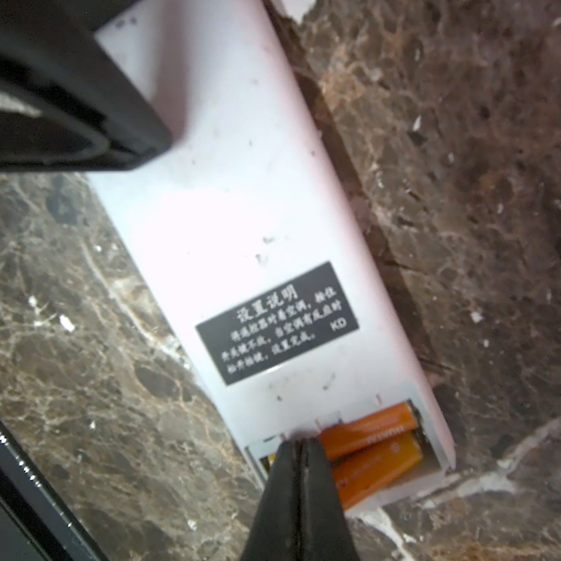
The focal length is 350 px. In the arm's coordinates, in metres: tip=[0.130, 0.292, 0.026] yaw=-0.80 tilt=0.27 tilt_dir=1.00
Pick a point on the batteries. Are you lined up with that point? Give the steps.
Batteries: at (373, 436)
Where the gripper would land: (296, 418)
Error right in the image ≈ 0.020 m
Error up in the image ≈ 0.009 m (measured in the arm's xy plane; from this camera angle, the point appears below the landing spot)
Image right, in the arm's axes = (cos(yaw), sin(yaw)) = (cos(-0.80), sin(-0.80)) = (0.697, -0.717)
Image up, in the arm's axes = (-sin(yaw), cos(yaw)) = (0.717, 0.697)
Move = error right × image right + error up × image up = 0.020 × (0.697, -0.717) + 0.009 × (0.717, 0.697) = (0.020, -0.008) m
Target = tip + move = (0.130, 0.292) + (0.020, -0.008) = (0.150, 0.284) m
Distance to move = √(0.020² + (-0.008)²) = 0.022 m
Lined up (within 0.02 m)? 0.022 ≥ 0.02, so no
